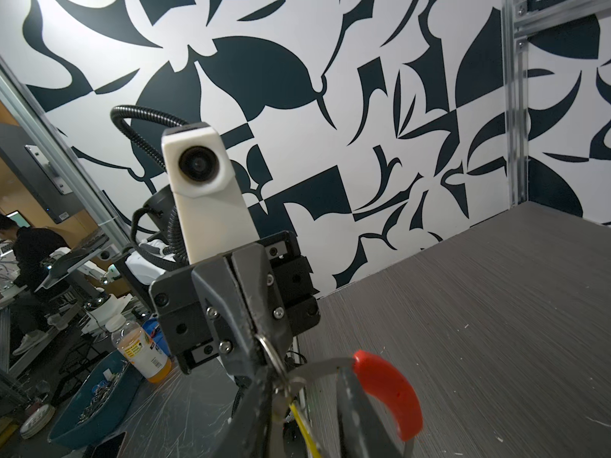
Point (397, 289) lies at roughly 63 cm from the camera.
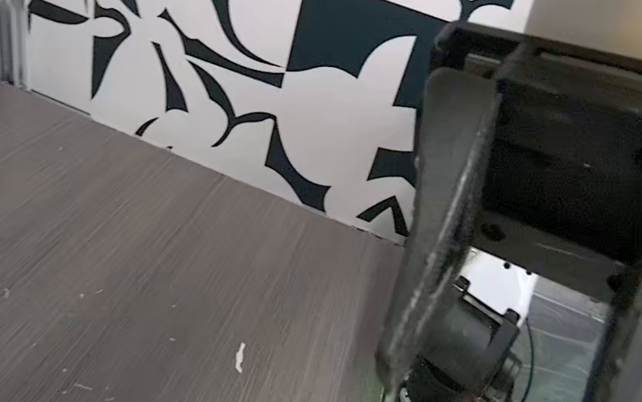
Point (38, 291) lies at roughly 53 cm from the camera.
